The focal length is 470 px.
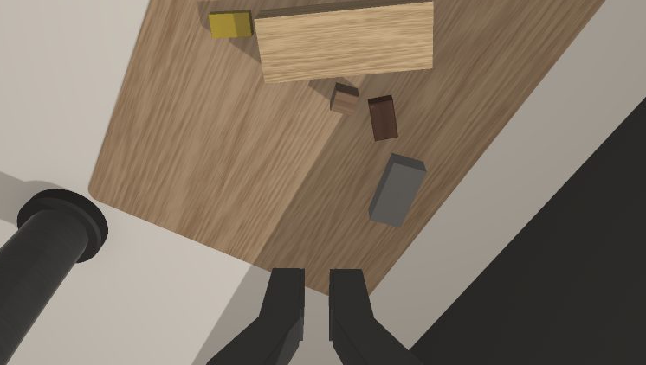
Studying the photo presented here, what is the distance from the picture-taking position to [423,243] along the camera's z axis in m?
0.543

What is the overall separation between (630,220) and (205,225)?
59.4cm

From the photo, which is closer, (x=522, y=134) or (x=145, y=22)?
(x=145, y=22)

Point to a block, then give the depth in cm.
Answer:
(345, 38), 38.9 cm

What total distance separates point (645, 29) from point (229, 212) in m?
0.439

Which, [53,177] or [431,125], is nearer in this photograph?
[431,125]

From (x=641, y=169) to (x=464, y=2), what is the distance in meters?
0.476

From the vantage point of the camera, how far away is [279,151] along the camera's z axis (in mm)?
486

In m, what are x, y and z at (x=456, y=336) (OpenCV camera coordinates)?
(0.264, 0.303, 0.927)

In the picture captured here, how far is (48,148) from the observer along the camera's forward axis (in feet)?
1.613

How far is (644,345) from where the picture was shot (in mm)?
581

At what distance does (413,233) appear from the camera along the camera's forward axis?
1.754ft

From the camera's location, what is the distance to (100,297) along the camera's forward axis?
0.596 meters

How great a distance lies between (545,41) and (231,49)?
28.5cm

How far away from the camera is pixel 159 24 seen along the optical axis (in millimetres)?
425

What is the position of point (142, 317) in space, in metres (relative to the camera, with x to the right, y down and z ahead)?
(-0.234, 0.176, 0.614)

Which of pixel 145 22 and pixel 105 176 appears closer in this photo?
pixel 145 22

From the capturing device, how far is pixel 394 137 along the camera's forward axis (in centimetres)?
47.6
